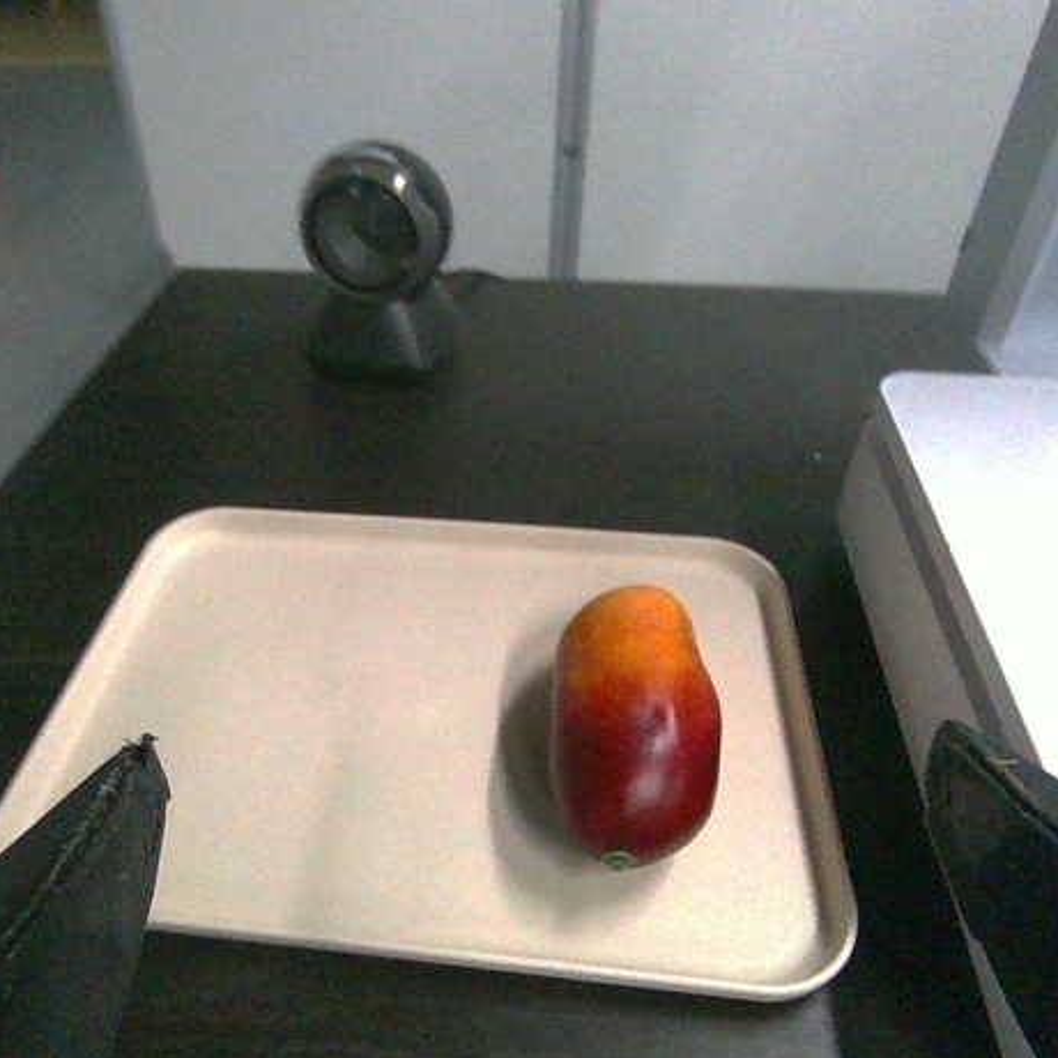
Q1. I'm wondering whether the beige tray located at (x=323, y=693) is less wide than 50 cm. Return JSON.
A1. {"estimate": true}

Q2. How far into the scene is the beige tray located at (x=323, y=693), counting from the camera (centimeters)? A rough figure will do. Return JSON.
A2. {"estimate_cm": 39}

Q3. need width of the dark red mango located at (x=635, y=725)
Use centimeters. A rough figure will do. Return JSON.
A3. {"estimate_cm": 6}

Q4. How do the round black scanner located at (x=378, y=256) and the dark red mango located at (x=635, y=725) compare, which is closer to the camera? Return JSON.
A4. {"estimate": "dark red mango"}

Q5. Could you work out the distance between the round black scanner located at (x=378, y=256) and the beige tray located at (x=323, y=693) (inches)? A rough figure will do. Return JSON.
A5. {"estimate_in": 11}

